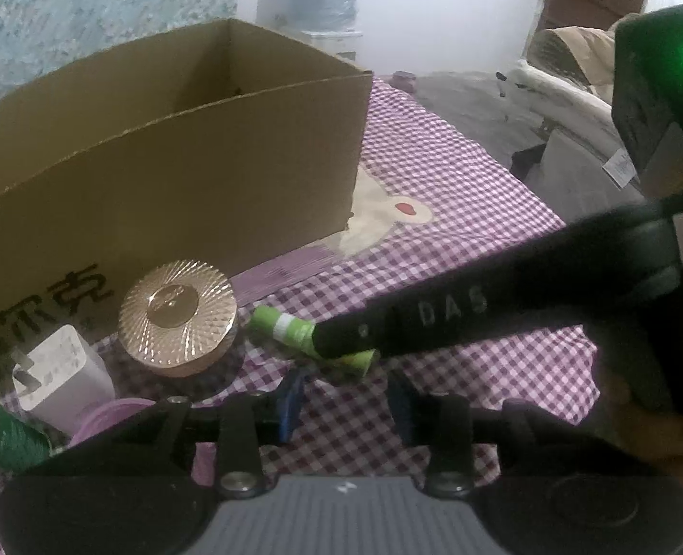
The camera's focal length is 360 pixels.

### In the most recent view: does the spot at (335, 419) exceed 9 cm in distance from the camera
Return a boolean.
True

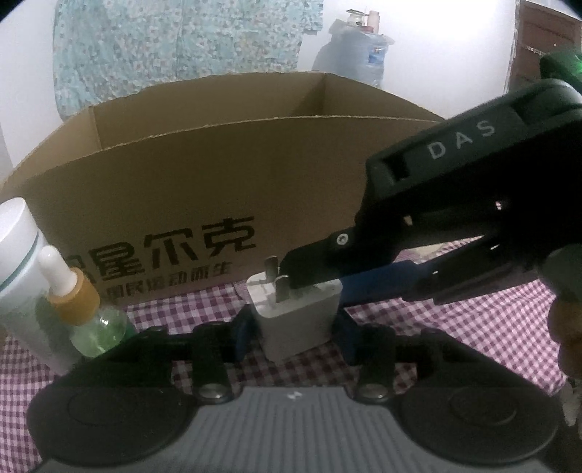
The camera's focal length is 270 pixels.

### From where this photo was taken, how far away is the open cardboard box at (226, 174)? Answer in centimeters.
Approx. 12.7 cm

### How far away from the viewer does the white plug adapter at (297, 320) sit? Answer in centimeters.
Approx. 12.1 cm

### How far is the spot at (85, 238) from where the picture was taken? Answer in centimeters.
Approx. 11.4 cm

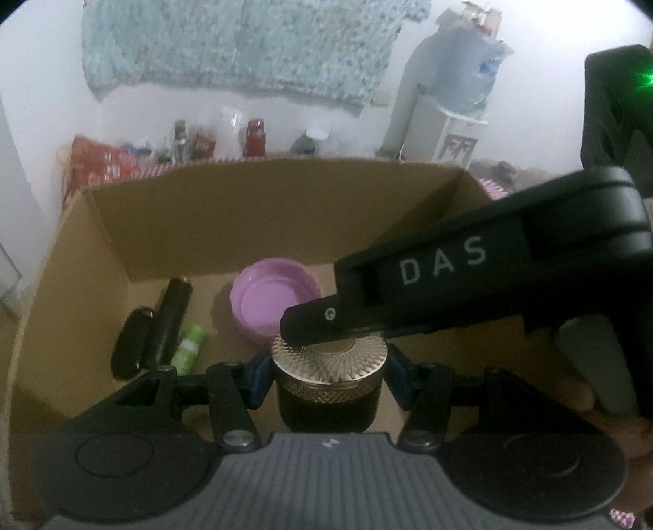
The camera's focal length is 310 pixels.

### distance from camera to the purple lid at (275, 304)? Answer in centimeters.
Approx. 23.6 cm

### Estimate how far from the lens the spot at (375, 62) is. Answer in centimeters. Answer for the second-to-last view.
Approx. 109.5 cm

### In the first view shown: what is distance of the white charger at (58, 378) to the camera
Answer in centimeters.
Approx. 10.5 cm

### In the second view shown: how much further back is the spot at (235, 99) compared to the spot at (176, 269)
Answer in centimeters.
Approx. 13.4 cm

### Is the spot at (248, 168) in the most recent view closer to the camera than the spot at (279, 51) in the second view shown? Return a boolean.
True

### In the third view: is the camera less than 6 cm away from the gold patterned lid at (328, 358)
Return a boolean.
False

